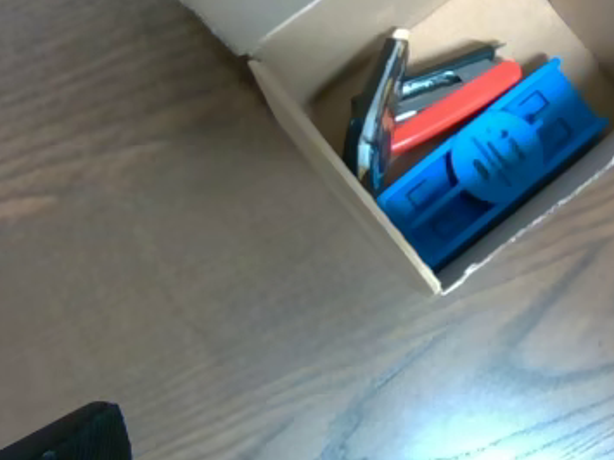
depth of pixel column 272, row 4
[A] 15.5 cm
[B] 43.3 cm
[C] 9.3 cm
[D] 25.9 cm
[D] 25.9 cm
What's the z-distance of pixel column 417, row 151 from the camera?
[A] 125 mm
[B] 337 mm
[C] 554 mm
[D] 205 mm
[B] 337 mm
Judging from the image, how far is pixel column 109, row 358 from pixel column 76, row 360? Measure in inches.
0.8 in
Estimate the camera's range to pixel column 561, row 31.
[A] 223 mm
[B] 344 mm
[B] 344 mm
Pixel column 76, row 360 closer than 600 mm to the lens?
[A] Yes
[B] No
[A] Yes
